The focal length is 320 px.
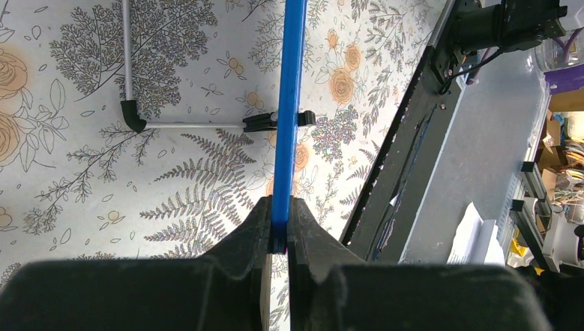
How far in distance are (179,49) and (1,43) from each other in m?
0.112

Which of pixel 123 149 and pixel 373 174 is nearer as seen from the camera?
pixel 123 149

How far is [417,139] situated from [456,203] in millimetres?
189

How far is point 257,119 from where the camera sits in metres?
0.300

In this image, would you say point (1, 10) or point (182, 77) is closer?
point (1, 10)

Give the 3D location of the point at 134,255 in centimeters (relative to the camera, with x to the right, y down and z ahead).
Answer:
(-12.5, 7.1, 25.2)

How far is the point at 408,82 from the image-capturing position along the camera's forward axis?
0.477 meters

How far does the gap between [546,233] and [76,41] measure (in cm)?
119.8

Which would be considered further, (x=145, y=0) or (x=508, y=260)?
(x=508, y=260)

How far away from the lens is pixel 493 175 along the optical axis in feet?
2.315

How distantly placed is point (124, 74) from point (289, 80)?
188 mm

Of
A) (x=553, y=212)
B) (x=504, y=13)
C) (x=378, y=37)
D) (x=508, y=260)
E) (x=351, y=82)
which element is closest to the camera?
(x=351, y=82)

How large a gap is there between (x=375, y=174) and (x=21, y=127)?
0.377 m

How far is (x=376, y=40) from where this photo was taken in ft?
1.389

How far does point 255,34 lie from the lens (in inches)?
12.03

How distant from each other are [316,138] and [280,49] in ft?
0.344

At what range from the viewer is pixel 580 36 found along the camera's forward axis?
71.3 centimetres

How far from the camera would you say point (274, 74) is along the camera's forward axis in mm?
323

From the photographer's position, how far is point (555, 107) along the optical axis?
1.159 metres

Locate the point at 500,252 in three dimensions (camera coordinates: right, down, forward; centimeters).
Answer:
(47.4, 19.8, 73.2)

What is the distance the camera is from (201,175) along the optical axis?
283 millimetres

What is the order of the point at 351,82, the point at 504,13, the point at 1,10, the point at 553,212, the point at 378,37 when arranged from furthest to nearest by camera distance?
1. the point at 553,212
2. the point at 504,13
3. the point at 378,37
4. the point at 351,82
5. the point at 1,10

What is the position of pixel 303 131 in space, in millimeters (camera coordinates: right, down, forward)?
(13, -37, 355)
